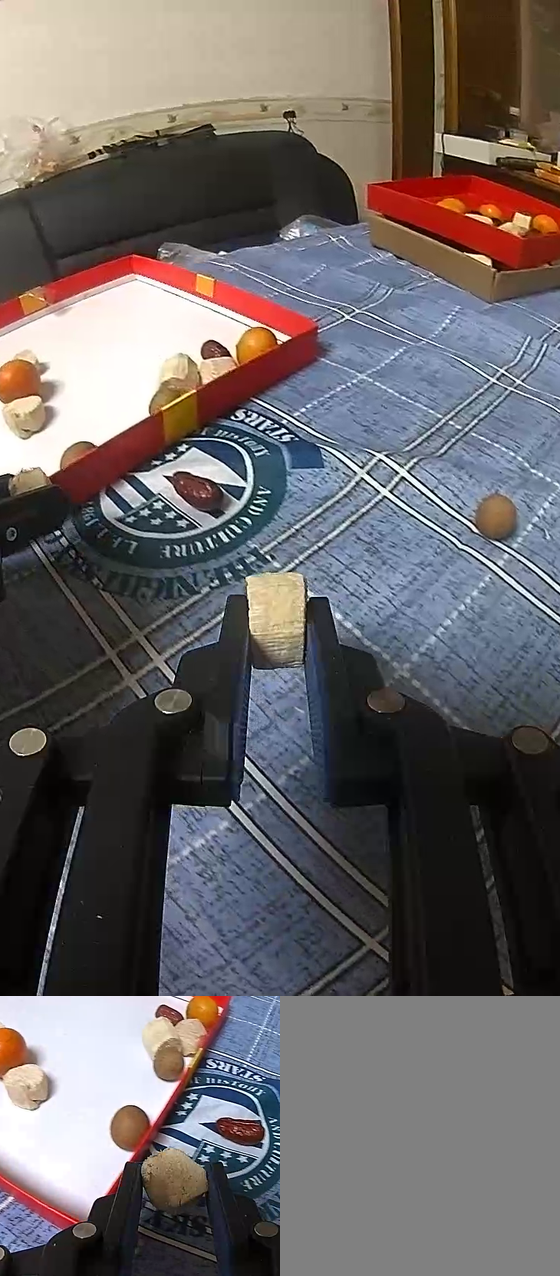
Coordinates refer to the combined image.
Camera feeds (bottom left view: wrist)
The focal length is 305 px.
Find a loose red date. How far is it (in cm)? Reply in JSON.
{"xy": [240, 1130], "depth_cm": 18.8}
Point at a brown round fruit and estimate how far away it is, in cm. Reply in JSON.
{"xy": [130, 1127], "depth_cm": 16.7}
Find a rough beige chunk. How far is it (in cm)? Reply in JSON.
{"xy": [174, 1184], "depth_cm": 11.4}
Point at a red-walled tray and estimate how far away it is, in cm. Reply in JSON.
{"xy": [48, 1211], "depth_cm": 12.3}
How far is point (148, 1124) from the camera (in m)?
0.17
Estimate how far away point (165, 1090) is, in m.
0.21
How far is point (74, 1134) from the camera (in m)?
0.18
